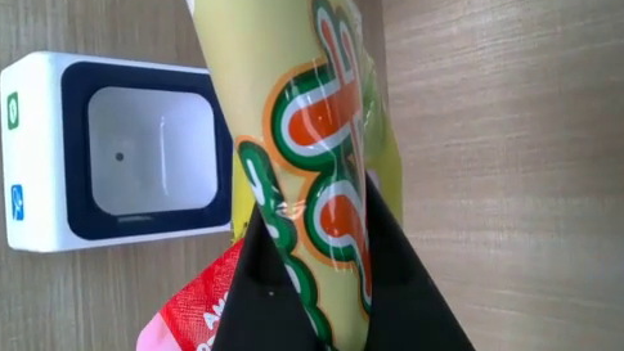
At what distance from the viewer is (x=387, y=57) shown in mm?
423

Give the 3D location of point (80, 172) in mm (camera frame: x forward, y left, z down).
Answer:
(206, 118, -1)

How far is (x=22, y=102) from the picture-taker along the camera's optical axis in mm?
193

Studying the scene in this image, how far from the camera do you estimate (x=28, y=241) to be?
19.9cm

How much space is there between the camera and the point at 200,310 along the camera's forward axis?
4.73 inches

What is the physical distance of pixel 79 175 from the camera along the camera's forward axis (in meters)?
0.205

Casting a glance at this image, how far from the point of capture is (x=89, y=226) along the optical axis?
0.210m

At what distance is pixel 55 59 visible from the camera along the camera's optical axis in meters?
0.195

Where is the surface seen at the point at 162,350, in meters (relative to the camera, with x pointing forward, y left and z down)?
(0.120, 0.044, 0.052)

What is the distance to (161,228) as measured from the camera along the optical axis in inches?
9.45
